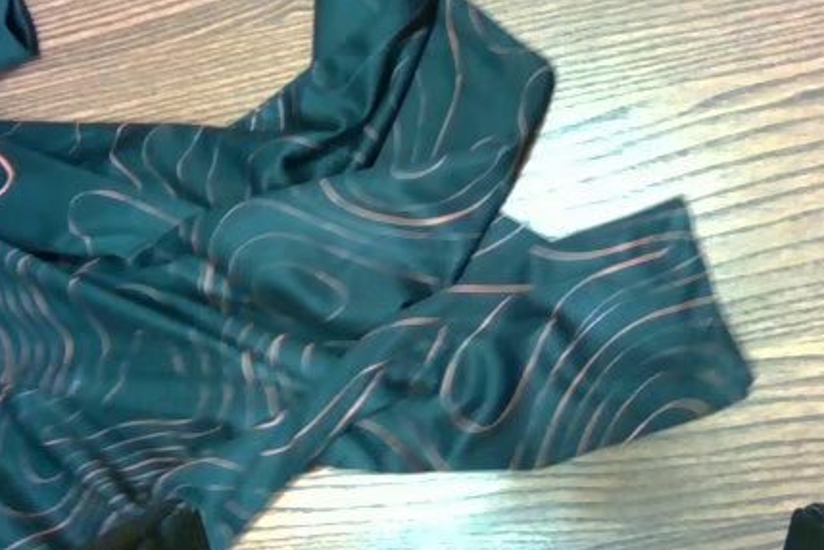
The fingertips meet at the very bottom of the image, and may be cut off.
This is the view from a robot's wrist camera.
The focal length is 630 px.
The fabric at pixel (x=212, y=308) closer than 20 cm to the fingertips?
Answer:
No.
